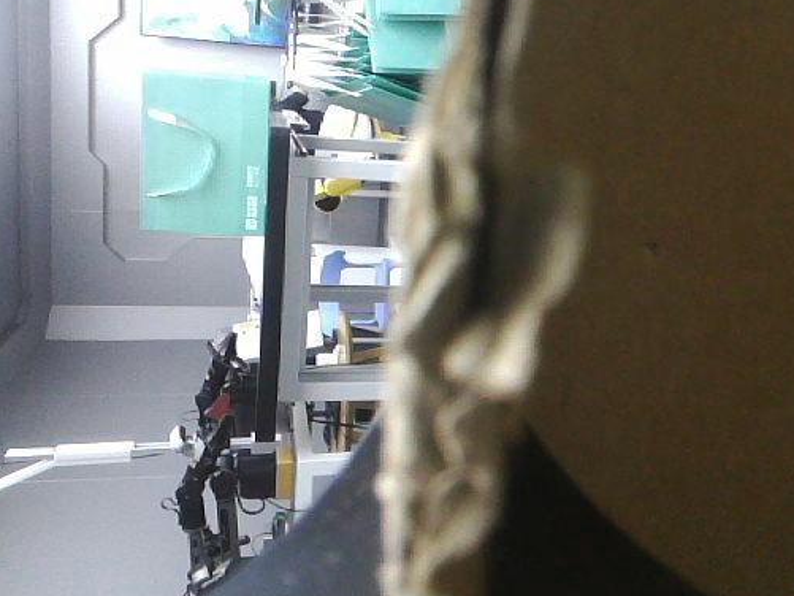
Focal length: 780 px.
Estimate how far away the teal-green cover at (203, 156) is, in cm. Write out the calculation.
Real size ≈ 41.7 cm
Edges: (200, 233), (207, 73)
Size in the image = √((207 - 200)² + (233 - 73)²) = 160 px
Distance = focal length · real size / size in the image = 780 · 41.7 / 160 = 203.3 cm
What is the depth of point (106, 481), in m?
4.004
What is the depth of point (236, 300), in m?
5.408
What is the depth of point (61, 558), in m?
3.516
